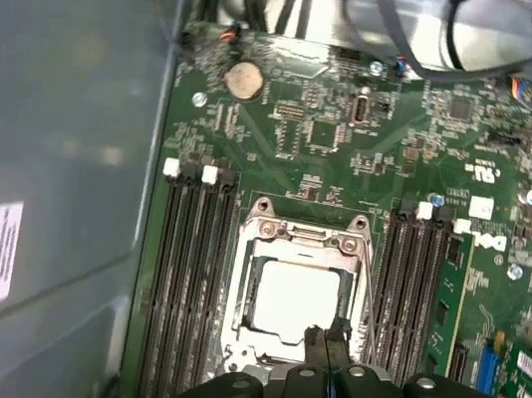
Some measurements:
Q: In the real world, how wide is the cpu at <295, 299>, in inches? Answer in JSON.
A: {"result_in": 1.7}
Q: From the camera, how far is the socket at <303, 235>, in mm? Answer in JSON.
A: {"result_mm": 220}
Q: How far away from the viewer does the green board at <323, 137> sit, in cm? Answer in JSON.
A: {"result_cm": 22.6}
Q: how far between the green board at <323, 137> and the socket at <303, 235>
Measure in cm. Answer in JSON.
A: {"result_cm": 5.6}
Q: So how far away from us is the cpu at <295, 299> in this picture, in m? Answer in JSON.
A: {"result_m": 0.218}
